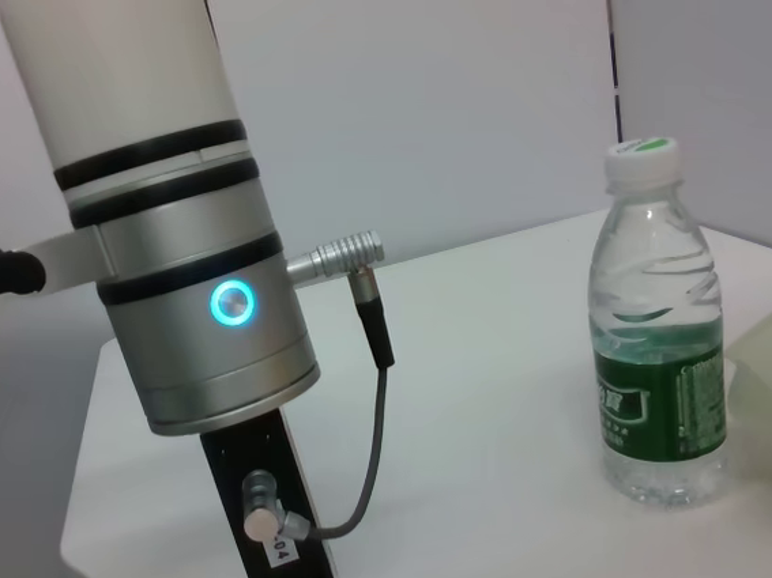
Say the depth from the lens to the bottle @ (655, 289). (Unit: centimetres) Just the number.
37.4
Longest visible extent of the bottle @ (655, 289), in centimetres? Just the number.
17.8
